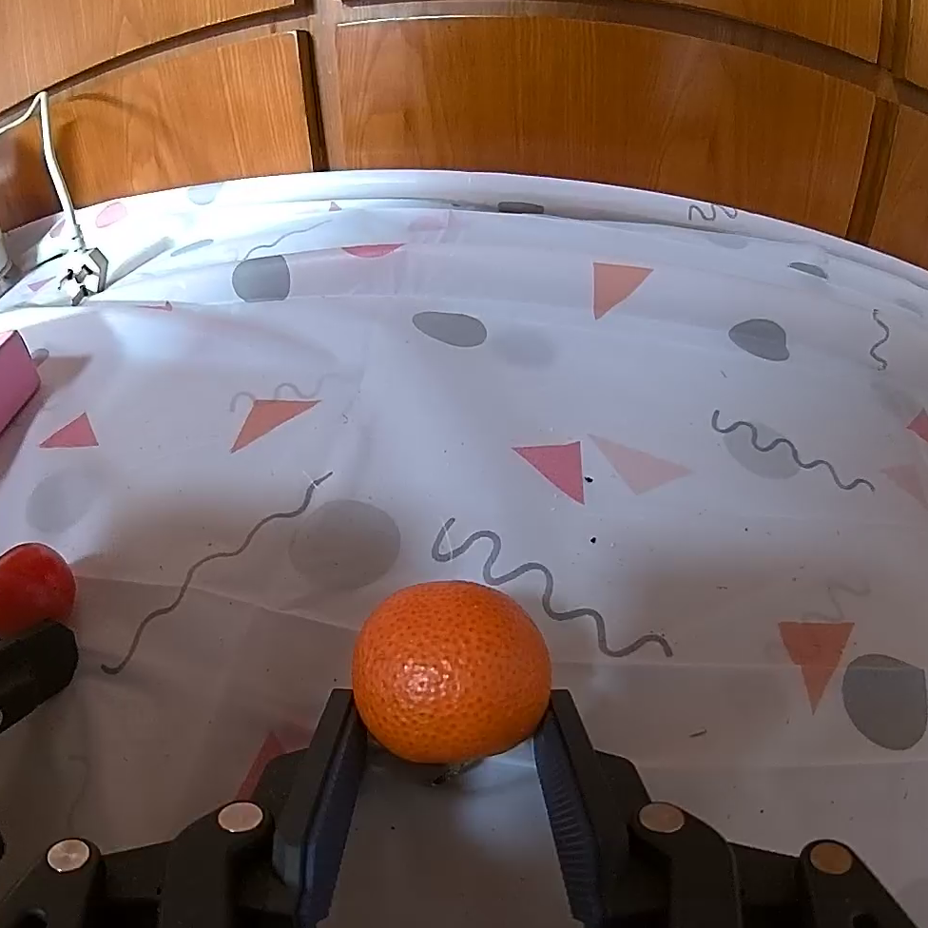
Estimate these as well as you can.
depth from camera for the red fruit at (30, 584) Approx. 0.128 m.
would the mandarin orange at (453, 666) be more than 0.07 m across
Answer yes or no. No.
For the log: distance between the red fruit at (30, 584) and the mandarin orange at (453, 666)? Approx. 0.117 m.
